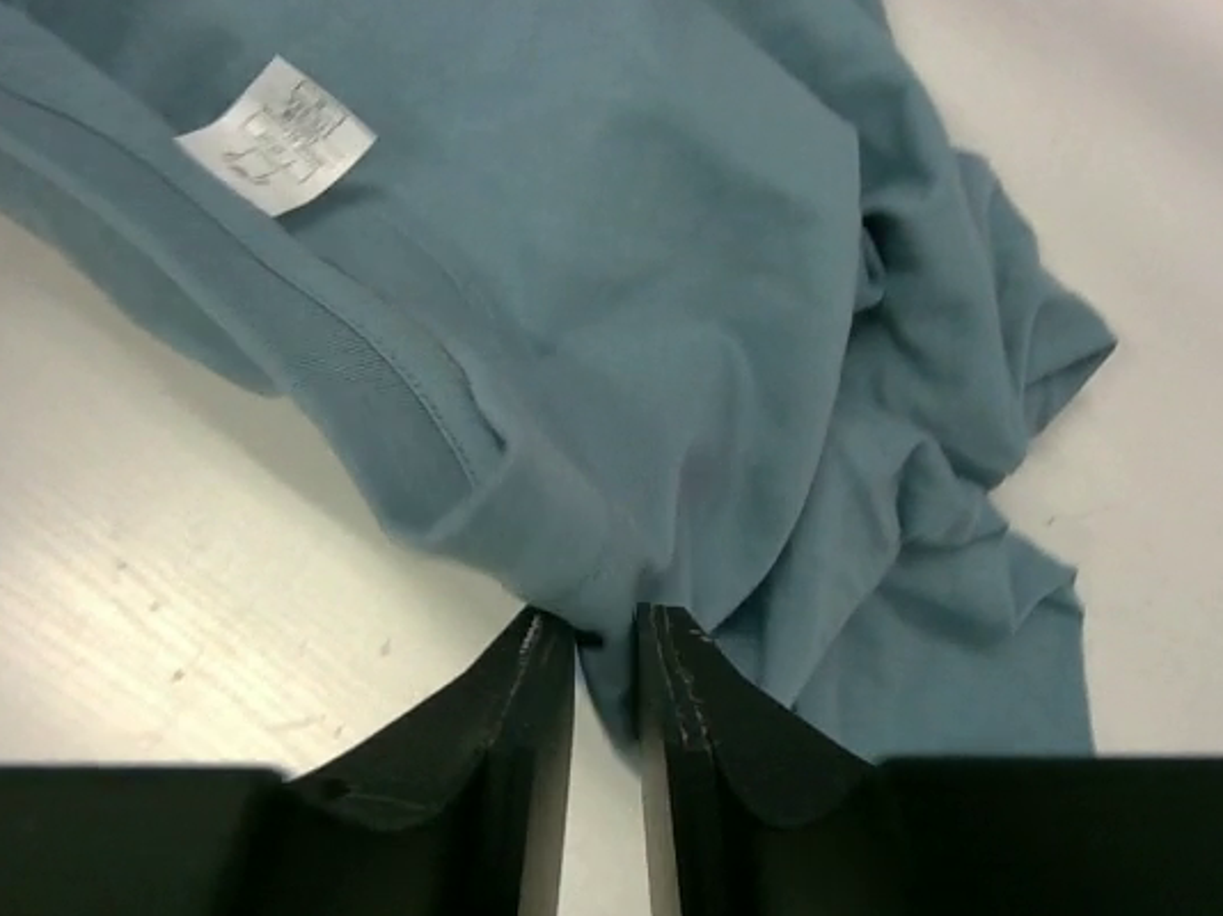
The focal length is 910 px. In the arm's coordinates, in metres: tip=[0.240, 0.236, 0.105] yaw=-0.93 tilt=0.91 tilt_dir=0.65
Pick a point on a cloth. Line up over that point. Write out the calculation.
Cloth: at (665, 317)
Where the gripper would land: (605, 618)
Error right in the picture ≈ 0.012 m
Error up in the picture ≈ 0.062 m
Picture right, in the arm's axes = (cos(yaw), sin(yaw)) = (cos(-0.93), sin(-0.93)) = (0.598, -0.802)
Picture up, in the arm's axes = (-sin(yaw), cos(yaw)) = (0.802, 0.598)
Move = error right × picture right + error up × picture up = 0.012 × (0.598, -0.802) + 0.062 × (0.802, 0.598) = (0.057, 0.027) m
New position = tip + move = (0.240, 0.236) + (0.057, 0.027) = (0.297, 0.263) m
Distance to move = √(0.057² + 0.027²) = 0.063 m
Lined up before the move (within 0.02 m)? 0.063 ≥ 0.02, so no
